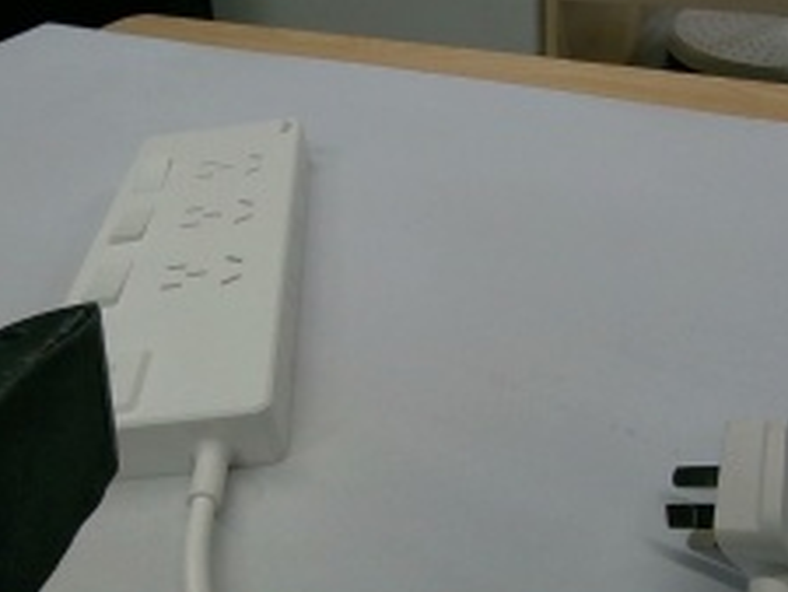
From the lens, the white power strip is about 11.8 inches away.
